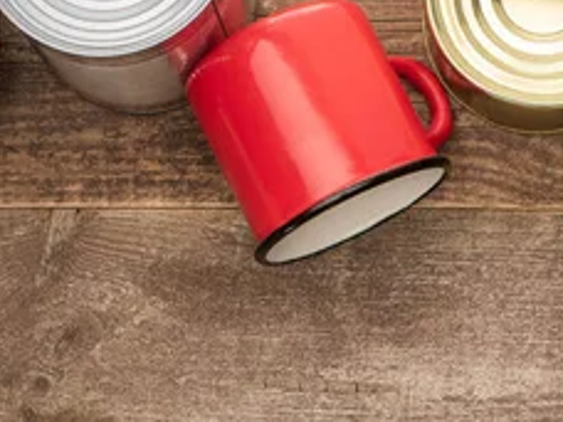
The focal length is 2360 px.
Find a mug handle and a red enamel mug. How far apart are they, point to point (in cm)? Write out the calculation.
Mug handle: at (428, 95), depth ≈ 91.4 cm
Red enamel mug: at (319, 127), depth ≈ 87.3 cm
Difference in the image plane ≈ 4.2 cm
Depth difference = 91.4 − 87.3 = 4.1 cm
Total distance = √(difference in the image plane² + depth difference²) = √(4.2² + 4.1²) = 5.9 cm
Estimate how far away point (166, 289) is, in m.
0.946
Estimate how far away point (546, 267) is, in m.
0.944
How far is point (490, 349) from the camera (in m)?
0.942
